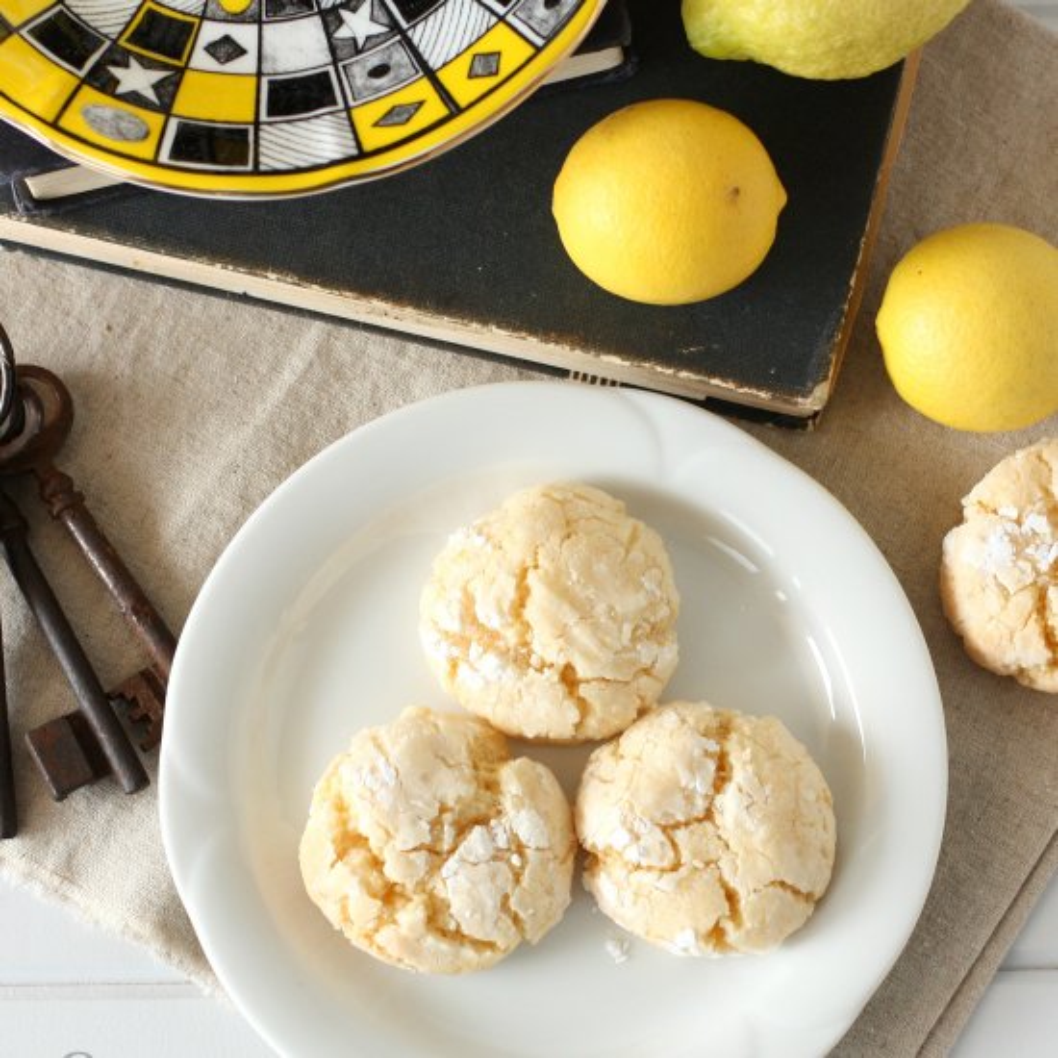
Q1. From the camera, how far is the yellow lemon seen at (668, 202)?
A1. 52.8 centimeters.

Q2. Give me the width of the yellow lemon seen at (668, 202), please.
A2. 5.9 centimeters.

Q3. How far is the lemon crinkle cookie seen at (437, 845) from the yellow lemon seen at (668, 202)?
A3. 17.5 centimeters.

Q4. Would you mind estimating how wide the lemon crinkle cookie seen at (437, 845) is?
A4. 6.7 centimeters.

